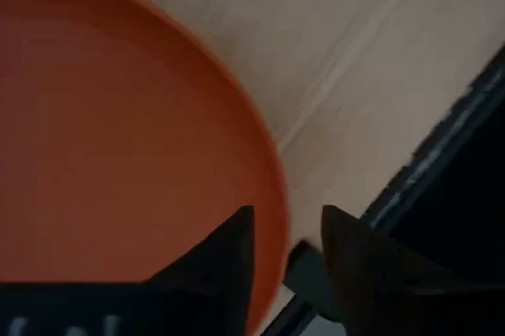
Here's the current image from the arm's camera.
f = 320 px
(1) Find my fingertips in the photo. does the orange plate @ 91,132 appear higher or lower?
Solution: higher
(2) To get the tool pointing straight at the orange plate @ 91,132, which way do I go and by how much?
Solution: left by 8 centimetres and up by 2 centimetres
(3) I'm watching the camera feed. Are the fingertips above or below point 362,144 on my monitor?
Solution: below
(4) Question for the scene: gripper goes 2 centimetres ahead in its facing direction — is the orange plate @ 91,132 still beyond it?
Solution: yep
